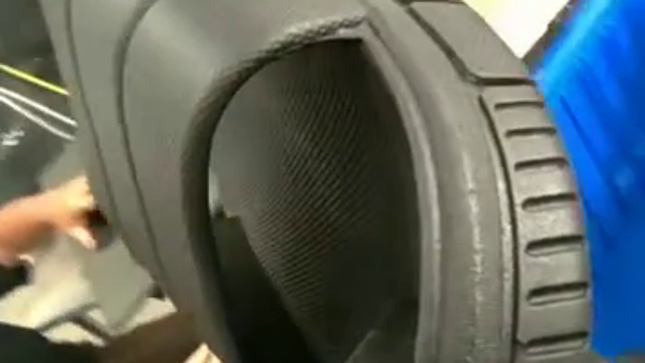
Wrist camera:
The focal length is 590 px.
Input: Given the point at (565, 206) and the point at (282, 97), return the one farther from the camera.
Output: The point at (282, 97)
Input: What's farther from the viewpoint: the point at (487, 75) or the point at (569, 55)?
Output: The point at (569, 55)
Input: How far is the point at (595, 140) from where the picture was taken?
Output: Approx. 0.431 m
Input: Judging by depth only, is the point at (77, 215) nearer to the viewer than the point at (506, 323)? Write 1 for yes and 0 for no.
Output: 0
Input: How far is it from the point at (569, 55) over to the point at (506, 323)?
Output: Approx. 0.381 m
